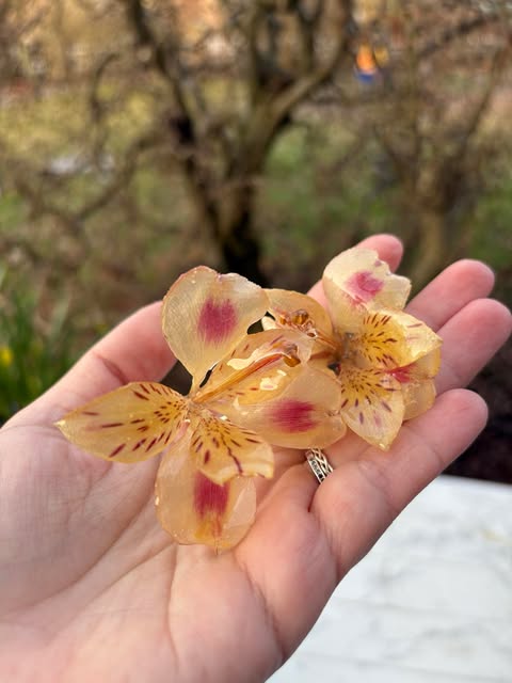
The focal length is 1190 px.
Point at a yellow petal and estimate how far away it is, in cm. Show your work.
Position in the image: (127, 422)
Edge pixels: (64, 434), (186, 411)
Span in the image = √((186 − 64)² + (434 − 411)²) = 124 px
Real span ≈ 3.0 cm
Depth = focal length × real span / span in the image = 1190 × 3.0 / 124 = 28.8 cm
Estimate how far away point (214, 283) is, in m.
0.300
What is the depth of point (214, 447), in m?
0.286
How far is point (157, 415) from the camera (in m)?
0.294
